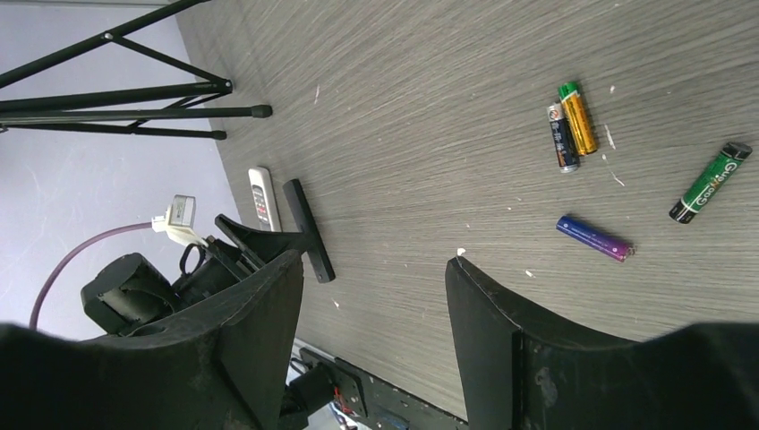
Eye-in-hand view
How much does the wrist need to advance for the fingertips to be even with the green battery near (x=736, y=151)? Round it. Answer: About 5 cm, forward only.
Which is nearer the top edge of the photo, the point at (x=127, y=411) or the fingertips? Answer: The fingertips are nearer the top of the photo than the point at (x=127, y=411).
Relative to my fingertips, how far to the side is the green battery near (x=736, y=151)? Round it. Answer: Looks like 16 cm to the right.
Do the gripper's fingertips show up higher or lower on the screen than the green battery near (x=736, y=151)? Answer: In the picture, the gripper's fingertips appear lower than the green battery near (x=736, y=151).
